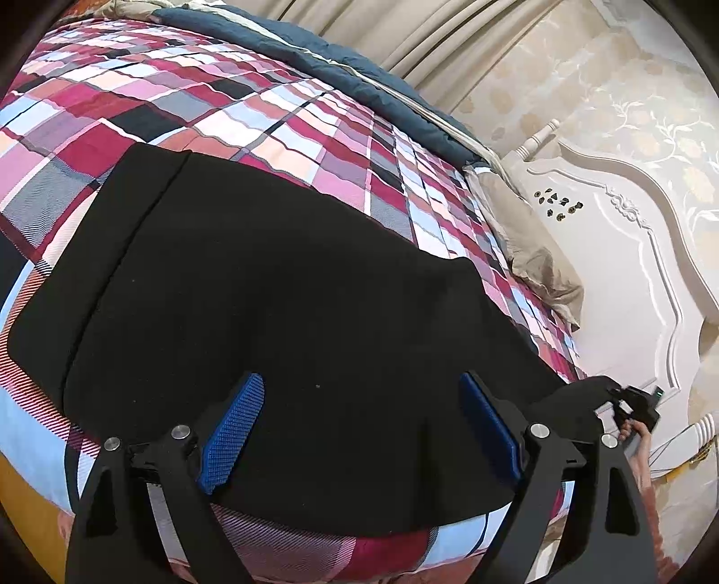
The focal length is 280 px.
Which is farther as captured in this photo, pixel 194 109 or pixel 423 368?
pixel 194 109

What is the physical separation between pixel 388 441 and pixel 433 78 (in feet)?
5.603

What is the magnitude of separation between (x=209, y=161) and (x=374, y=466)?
21.0 cm

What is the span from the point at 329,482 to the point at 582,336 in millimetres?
870

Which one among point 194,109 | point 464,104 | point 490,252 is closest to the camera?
point 194,109

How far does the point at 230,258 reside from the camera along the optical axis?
129 mm

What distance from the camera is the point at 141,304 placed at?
93 millimetres

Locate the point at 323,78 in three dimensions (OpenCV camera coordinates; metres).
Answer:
(-0.101, -0.622, 0.581)

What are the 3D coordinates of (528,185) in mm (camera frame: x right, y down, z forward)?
(812, -556, 1064)

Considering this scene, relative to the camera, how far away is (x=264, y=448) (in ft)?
0.320

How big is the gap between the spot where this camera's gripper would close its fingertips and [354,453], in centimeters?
4.1

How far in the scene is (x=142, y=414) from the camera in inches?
2.97

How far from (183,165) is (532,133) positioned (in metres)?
1.701

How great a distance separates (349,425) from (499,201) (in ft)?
2.473

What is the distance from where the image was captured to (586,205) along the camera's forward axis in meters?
0.746

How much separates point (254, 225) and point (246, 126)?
17.7 cm

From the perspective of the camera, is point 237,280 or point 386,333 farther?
point 386,333

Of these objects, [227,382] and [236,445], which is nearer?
[236,445]

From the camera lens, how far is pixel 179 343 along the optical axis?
0.321ft

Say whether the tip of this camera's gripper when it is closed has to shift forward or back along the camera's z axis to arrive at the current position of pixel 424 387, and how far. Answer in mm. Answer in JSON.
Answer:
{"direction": "forward", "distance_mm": 29}

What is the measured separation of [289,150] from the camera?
0.258 meters

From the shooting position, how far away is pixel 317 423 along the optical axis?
0.117 metres

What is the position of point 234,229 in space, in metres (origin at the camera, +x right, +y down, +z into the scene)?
(-0.070, -0.040, 0.139)

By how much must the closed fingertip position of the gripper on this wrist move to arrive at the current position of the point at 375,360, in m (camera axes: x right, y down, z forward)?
(0.009, -0.001, 0.022)

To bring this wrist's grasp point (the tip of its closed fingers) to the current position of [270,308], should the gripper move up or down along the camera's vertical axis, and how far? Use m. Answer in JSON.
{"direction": "up", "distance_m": 0.031}

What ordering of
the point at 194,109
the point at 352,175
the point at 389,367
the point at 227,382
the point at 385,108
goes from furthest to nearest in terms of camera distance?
1. the point at 385,108
2. the point at 352,175
3. the point at 194,109
4. the point at 389,367
5. the point at 227,382

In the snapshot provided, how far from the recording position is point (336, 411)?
0.411 ft
